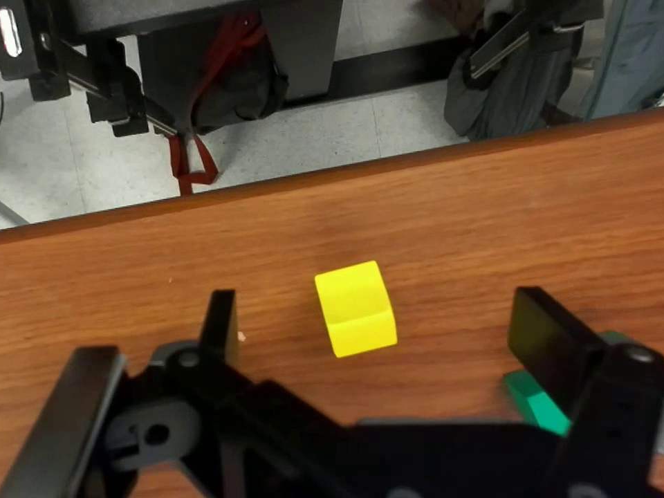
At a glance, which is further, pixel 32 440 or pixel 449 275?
pixel 449 275

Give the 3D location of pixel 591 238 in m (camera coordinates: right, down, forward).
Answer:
(0.129, -0.005, 0.265)

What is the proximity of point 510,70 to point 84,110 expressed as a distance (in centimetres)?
81.9

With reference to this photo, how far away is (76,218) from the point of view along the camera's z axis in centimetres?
27.2

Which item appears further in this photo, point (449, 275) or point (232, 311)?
point (449, 275)

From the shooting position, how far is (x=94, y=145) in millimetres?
1025

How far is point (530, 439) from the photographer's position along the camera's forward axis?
0.096m

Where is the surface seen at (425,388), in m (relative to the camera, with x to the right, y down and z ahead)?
(0.049, 0.074, 0.272)

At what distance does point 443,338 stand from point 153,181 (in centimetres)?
88.8

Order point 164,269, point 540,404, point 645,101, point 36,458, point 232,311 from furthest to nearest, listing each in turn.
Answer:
point 645,101
point 164,269
point 540,404
point 232,311
point 36,458

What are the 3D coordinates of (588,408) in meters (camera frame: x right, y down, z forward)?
(0.046, 0.029, 0.096)

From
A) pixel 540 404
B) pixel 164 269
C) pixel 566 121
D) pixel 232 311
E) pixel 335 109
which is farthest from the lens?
pixel 335 109

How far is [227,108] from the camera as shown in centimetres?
76.9

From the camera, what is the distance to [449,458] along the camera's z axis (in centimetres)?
9.0

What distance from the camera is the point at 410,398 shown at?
273 millimetres

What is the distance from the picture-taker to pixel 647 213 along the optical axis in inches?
10.37

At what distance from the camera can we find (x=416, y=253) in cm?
26.5

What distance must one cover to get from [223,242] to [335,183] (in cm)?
6.6

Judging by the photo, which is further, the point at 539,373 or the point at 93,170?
the point at 93,170

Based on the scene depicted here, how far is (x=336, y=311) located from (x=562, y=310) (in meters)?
0.095

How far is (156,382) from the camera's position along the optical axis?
109 millimetres

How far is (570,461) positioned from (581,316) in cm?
21.0

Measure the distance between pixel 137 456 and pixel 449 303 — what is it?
0.622 feet
